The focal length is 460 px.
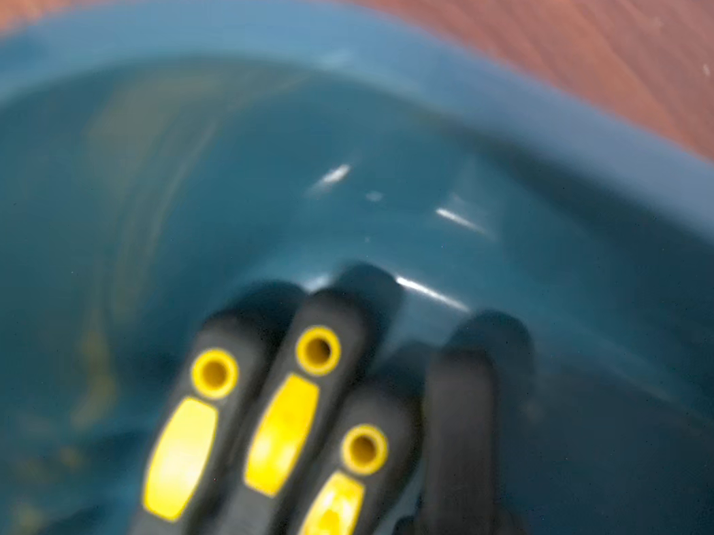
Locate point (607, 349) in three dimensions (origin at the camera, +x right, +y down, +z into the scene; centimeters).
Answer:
(5.5, 1.7, 9.3)

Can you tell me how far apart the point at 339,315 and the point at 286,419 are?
0.02 meters

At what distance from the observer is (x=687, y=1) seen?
10.3 cm

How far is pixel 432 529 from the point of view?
0.08 meters

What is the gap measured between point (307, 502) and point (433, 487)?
2.7 cm

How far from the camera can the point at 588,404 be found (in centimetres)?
9.4

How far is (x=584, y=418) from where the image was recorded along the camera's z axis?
3.70 inches

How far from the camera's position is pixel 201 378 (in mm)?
95

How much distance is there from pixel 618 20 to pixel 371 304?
0.292 feet

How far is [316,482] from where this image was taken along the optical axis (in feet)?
0.30

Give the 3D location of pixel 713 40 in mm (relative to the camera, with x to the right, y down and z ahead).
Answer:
(87, -52, 101)

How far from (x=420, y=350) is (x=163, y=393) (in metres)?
0.06

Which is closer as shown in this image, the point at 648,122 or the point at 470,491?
the point at 470,491

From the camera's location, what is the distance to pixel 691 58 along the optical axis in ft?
0.33

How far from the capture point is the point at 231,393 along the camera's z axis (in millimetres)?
94

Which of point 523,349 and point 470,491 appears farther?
point 523,349

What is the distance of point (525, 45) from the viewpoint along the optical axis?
11.0cm

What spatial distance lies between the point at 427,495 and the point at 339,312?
0.04 metres

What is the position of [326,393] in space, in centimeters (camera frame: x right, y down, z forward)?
(-0.5, 2.3, 9.2)

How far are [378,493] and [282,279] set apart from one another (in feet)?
0.15
